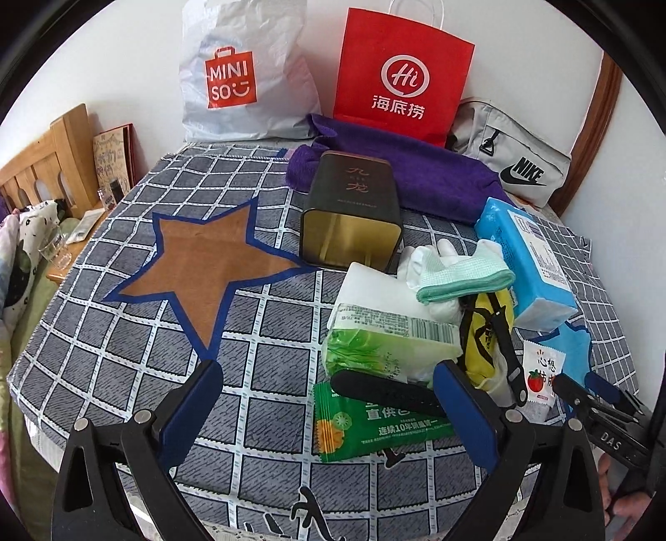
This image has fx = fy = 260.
**Find the green snack packet. Give the pixel, then the depth in cm. Write 'none' for anything that's not in the picture.**
(375, 425), 14.5 cm

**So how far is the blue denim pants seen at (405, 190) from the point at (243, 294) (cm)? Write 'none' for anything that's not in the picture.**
none

**Is there a dark tin in this image? Reply YES or NO.**
YES

**The checked cloth seen at (137, 375) — depth (cm)? Write 'none' for anything that's not in the picture.**
14.2 cm

**Tell me whether the mint cloth is closer to the camera than the point at (404, 221). Reply YES or NO. Write 'none' for anything that's not in the picture.**
YES

**What's the camera's distance to the point at (155, 349) (cm)?**
15.8 cm

**Estimate the distance between the camera and the point at (137, 236). Use cm.**
21.6 cm

